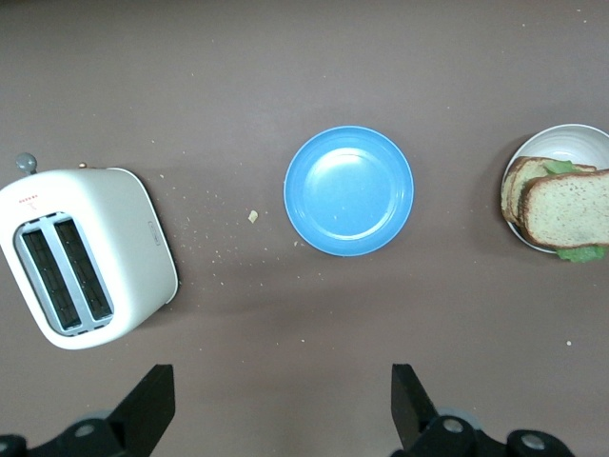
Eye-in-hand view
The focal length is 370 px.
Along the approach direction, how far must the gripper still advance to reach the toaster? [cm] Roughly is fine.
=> I'd say 28 cm.
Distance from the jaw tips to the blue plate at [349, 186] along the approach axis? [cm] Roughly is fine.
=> Roughly 42 cm.
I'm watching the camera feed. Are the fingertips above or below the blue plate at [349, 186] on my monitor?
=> The fingertips appear below the blue plate at [349, 186] in the image.
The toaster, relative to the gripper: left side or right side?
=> From what I can see, left.
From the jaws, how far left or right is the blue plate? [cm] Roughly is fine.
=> Roughly 8 cm right for the blue plate.
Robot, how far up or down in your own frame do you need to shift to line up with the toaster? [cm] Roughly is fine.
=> A correction of 3 cm up.
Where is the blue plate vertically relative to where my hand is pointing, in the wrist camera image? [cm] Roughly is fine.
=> Nudge it 10 cm up.
